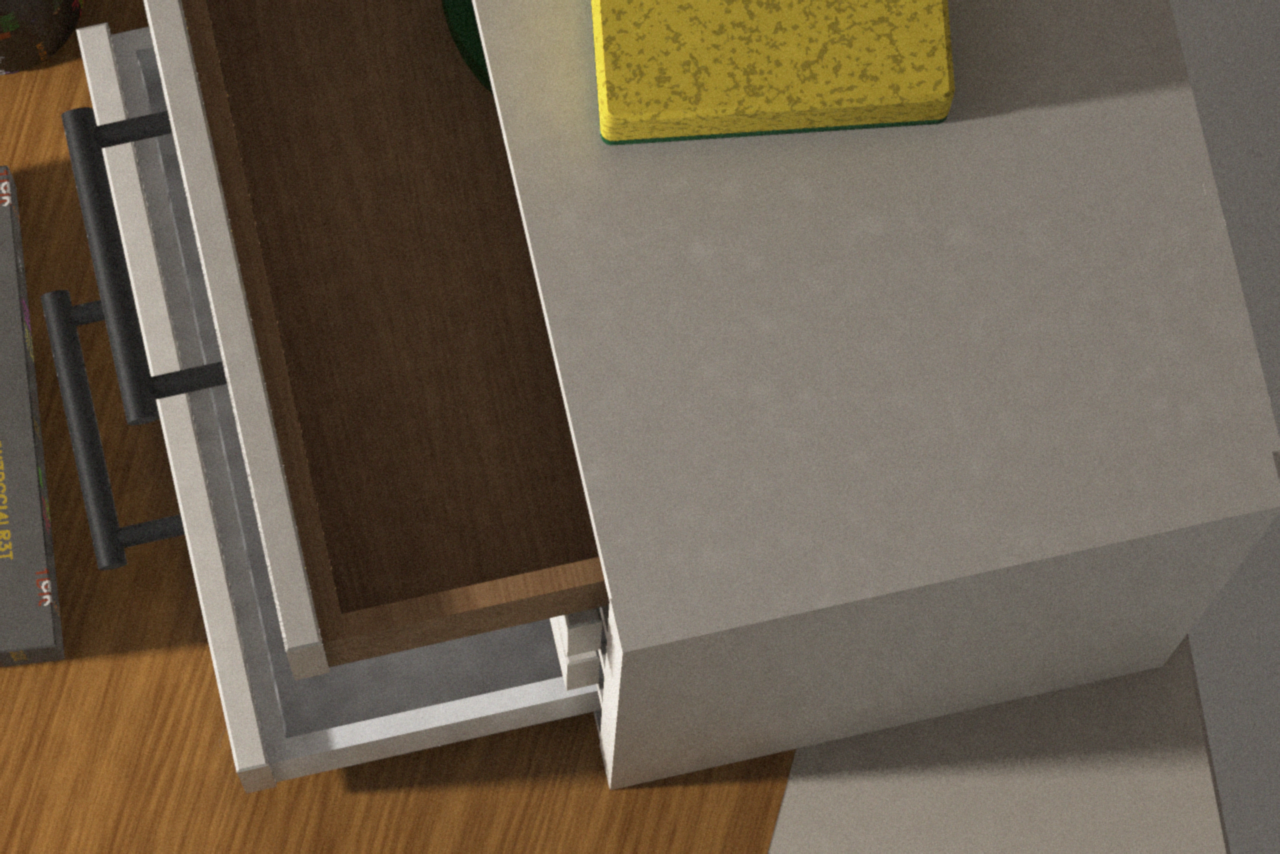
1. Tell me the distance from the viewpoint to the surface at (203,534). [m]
2.12
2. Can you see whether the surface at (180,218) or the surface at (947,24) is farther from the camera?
surface at (180,218)
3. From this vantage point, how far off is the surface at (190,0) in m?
1.90
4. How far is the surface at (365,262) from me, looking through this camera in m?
1.94
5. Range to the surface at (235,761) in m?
2.11
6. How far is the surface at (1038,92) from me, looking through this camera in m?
1.86
